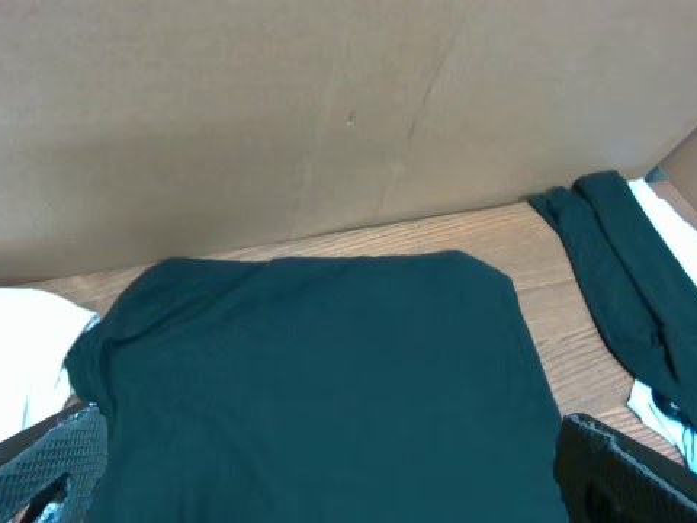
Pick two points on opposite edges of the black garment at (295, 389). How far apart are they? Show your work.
Actual size ≈ 60.9 cm
Opposite edges: (78, 392), (548, 386)
Apparent size = sqrt((548 - 78)^2 + (392 - 386)^2) = 470 px
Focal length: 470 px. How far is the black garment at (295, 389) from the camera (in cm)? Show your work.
Depth = focal length * actual size / apparent size = 470 * 60.9 / 470 = 60.9 cm
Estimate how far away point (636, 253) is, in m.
0.824
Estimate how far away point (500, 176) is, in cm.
78.6
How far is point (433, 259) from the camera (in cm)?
76.1
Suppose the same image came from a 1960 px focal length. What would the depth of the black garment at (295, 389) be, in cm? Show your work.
Depth = focal length * actual size / apparent size = 1960 * 60.9 / 470 = 254.0 cm
